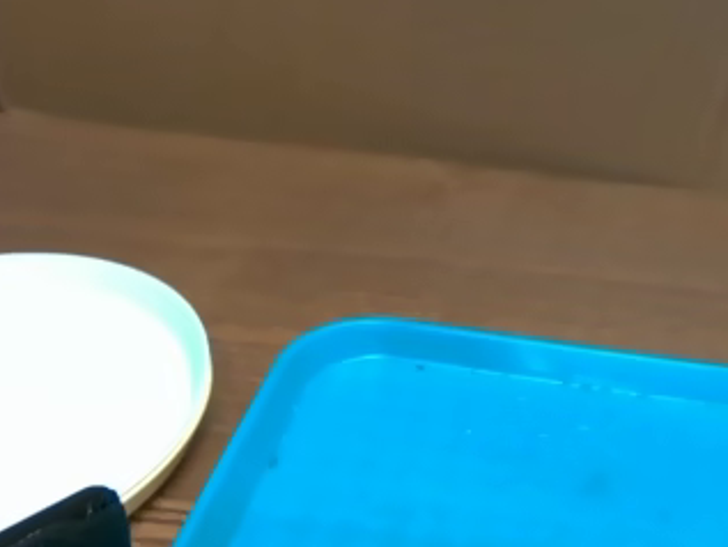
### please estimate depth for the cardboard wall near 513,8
I'd say 21.3 inches.

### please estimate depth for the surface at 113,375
I'd say 14.7 inches.

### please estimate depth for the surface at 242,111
I'd say 25.7 inches.

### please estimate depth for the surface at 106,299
I'd say 15.6 inches.

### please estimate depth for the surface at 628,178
I'd say 23.3 inches.

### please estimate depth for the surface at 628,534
I'd say 11.3 inches.

